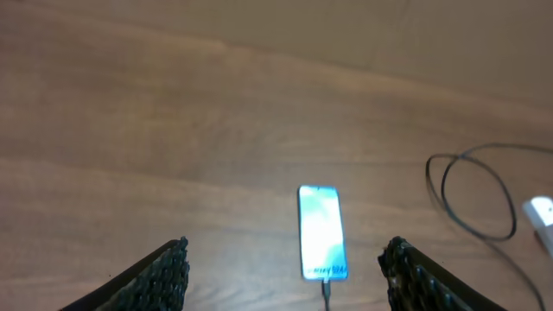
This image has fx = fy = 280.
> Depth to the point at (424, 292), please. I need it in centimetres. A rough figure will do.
Roughly 7 cm.
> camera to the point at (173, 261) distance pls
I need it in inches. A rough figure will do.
Roughly 4 in.
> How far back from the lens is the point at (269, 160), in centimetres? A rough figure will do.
Roughly 54 cm.
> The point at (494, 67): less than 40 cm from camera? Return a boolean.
False
